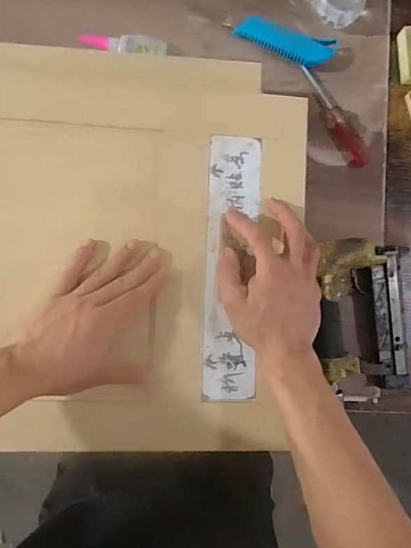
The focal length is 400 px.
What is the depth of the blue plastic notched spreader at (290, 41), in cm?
50.7
